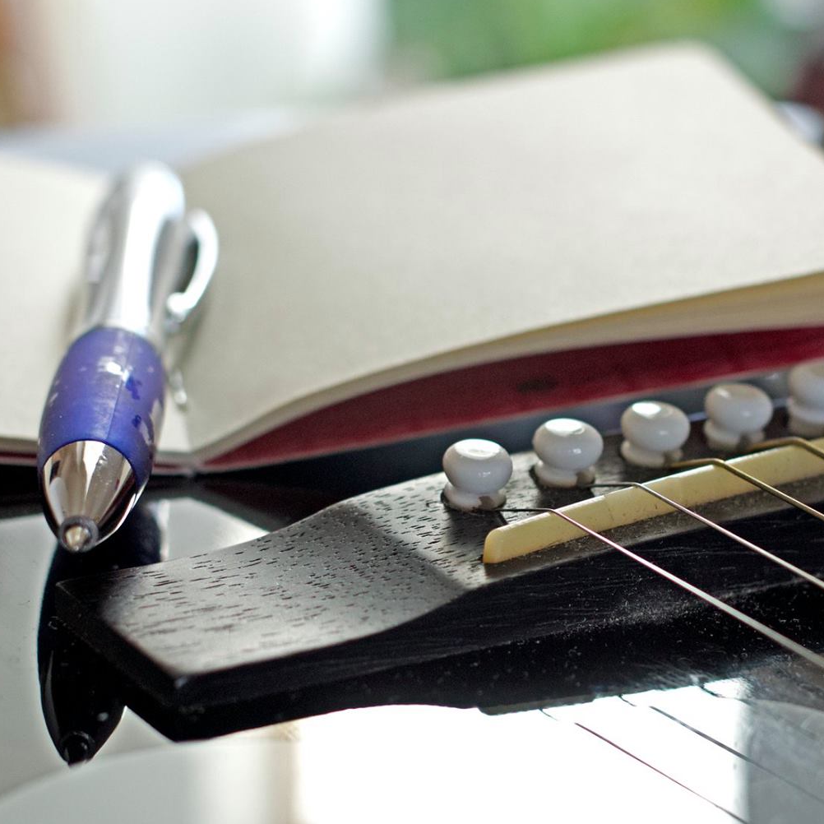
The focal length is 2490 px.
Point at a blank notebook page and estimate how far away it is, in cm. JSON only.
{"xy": [503, 223], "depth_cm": 38.5}
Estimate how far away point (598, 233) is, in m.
0.378
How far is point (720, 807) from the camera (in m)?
0.268
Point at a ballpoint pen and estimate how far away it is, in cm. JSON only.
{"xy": [122, 353], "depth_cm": 33.6}
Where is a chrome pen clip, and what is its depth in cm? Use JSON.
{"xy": [190, 265], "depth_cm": 39.8}
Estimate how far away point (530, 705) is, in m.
0.286
